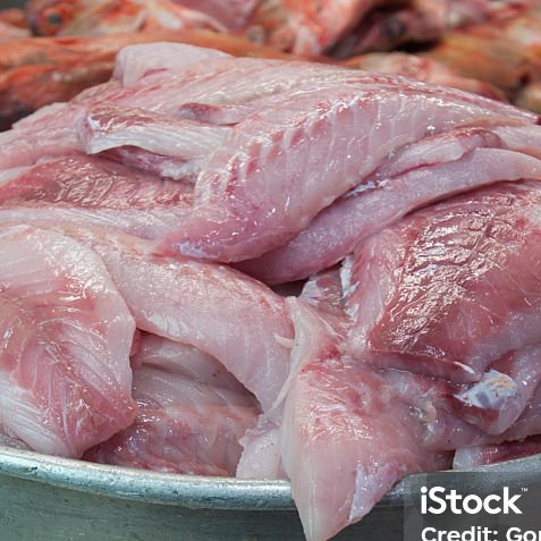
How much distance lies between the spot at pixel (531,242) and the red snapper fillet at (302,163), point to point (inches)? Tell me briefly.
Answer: Just about 4.0 in.
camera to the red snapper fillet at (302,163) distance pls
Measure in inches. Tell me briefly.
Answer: It's about 28.9 in away.
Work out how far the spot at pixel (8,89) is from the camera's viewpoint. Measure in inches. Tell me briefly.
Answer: Approximately 42.4 in.
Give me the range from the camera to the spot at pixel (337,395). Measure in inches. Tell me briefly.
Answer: 26.6 in.
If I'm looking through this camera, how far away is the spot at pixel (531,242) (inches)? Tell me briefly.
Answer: It's roughly 28.1 in from the lens.
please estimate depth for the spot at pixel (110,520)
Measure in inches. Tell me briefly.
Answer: It's about 25.9 in away.
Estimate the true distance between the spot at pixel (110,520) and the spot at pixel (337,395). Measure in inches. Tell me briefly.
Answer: Estimated: 3.9 in.
